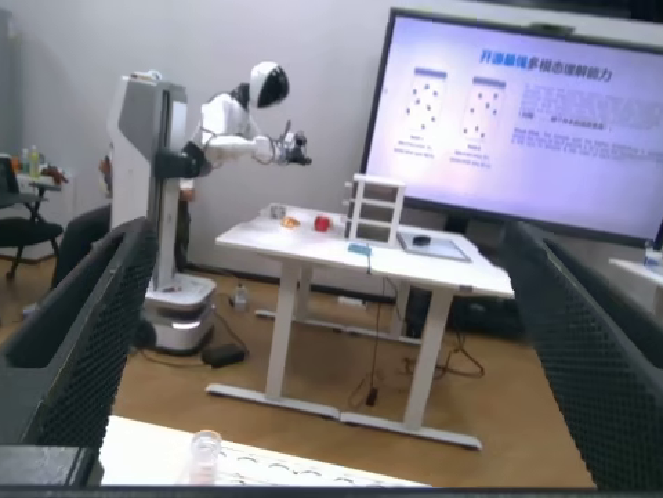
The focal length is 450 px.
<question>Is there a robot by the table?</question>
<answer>Yes, on the left.</answer>
<question>Range to the surface at (65, 74)? Round it.</question>
<answer>323 cm</answer>
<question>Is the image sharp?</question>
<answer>No, the image is somewhat soft and blurry, with little fine detail.</answer>
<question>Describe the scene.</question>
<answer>An indoor room has a white table with a few small items and a small white rack on it. A robot with a black-and-white head stands on the left, and a big lit display showing a slide is on the right. Dark gripper jaws frame both sides of the view, with cables on the brown floor.</answer>
<question>From the camera, how far is the screen @ (549, 118)? Round it.</question>
<answer>282 cm</answer>
<question>The surface at (395, 143) is how far from the camera? Round it.</question>
<answer>292 cm</answer>
